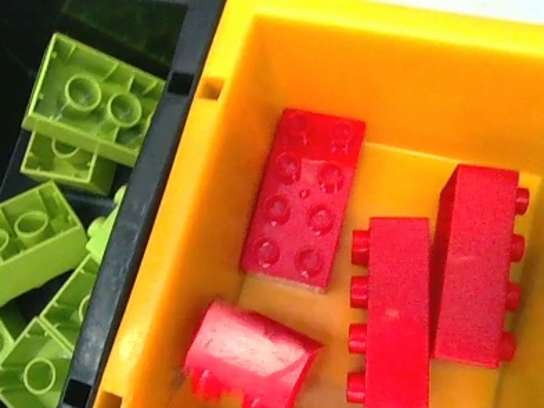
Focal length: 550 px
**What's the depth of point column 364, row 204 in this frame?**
Looks like 0.214 metres.

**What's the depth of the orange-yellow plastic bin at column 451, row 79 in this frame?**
Looks like 0.161 metres.

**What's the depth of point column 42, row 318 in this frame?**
Looks like 0.195 metres.

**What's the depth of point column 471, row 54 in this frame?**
Looks like 0.148 metres.

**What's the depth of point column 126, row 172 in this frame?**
Looks like 0.229 metres.

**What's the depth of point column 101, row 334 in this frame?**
Looks like 0.137 metres.

